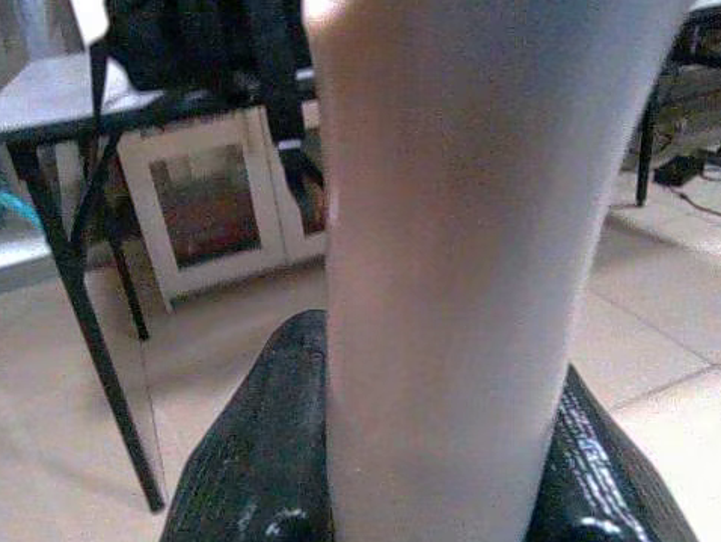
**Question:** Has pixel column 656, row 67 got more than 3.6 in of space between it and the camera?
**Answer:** no

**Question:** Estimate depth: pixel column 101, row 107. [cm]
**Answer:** 69.2 cm

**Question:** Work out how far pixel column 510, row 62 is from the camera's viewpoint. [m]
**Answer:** 0.044 m

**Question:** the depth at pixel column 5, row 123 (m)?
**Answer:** 0.682 m

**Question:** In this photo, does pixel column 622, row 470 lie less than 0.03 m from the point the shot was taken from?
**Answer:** no

